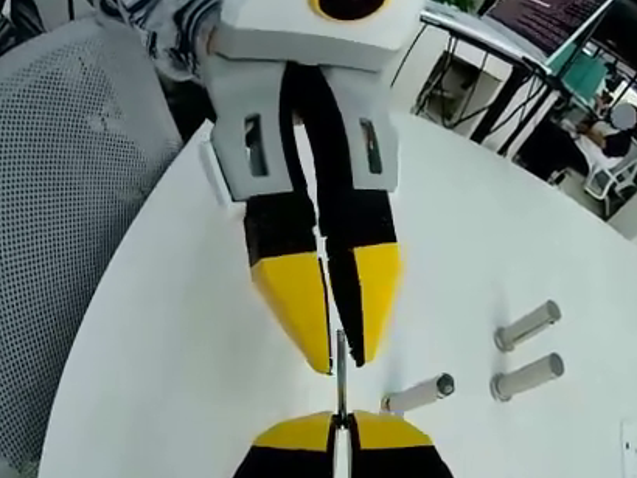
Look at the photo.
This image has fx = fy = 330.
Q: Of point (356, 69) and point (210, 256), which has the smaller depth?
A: point (356, 69)
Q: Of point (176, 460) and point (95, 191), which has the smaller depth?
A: point (176, 460)
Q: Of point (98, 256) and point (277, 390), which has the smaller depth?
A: point (277, 390)
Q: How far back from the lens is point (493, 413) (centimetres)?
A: 20.6
